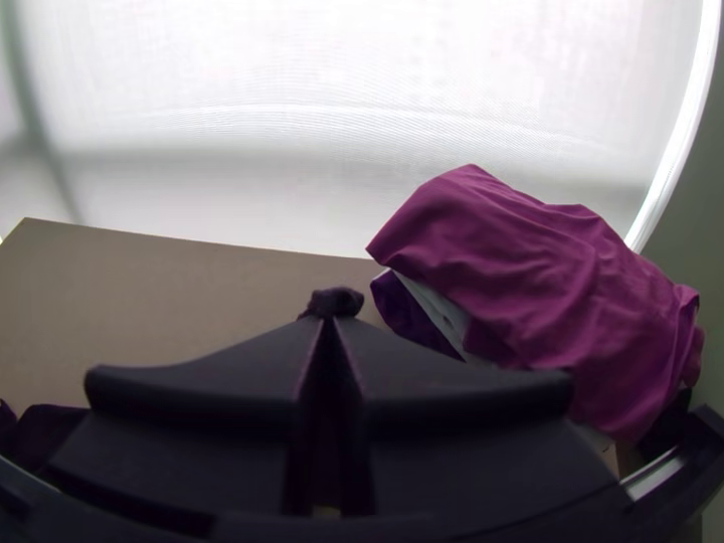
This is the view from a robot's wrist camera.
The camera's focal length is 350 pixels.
i need the depth for point (530, 28)
Use mm. About 357 millimeters.
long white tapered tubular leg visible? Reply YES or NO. NO.
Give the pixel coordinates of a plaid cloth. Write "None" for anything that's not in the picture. None
please estimate depth for the magenta cloth at (542, 282)
Use mm. Write "None" for anything that's not in the picture. About 255 millimeters.
